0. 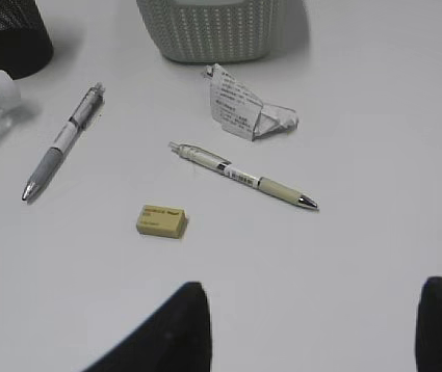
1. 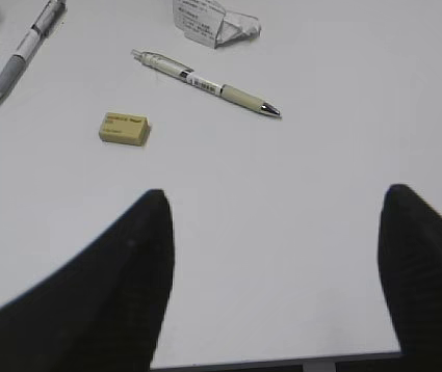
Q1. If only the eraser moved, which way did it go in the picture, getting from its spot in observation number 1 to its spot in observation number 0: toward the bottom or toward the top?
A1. toward the bottom

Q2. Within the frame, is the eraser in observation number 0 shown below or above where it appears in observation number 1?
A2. below

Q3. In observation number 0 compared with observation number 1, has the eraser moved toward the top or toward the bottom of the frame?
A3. toward the bottom

